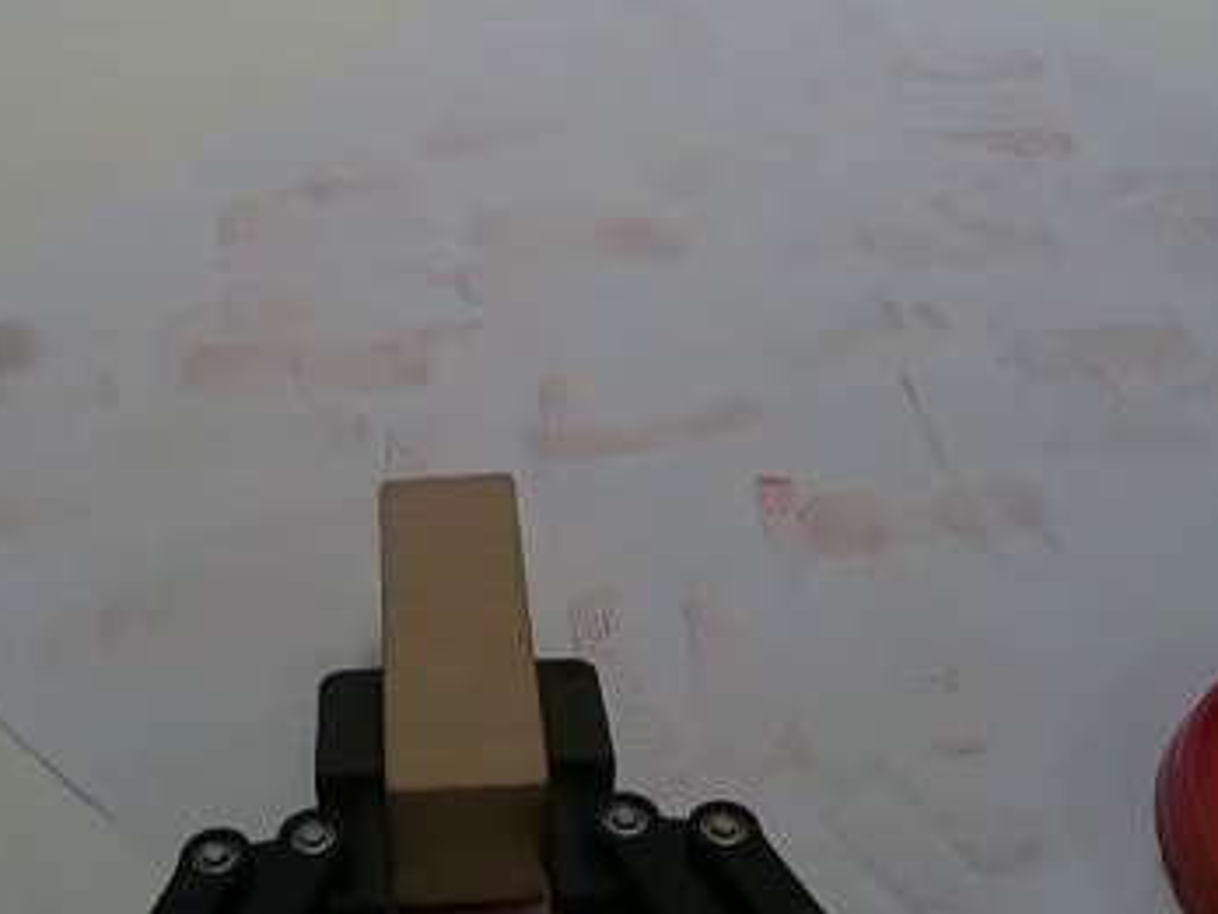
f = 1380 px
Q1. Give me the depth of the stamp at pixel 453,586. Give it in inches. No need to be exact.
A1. Roughly 7 in from the viewpoint.

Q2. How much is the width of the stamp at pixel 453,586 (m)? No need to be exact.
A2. The stamp at pixel 453,586: about 0.02 m.

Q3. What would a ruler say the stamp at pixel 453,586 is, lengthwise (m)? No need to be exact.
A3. 0.05 m or so.

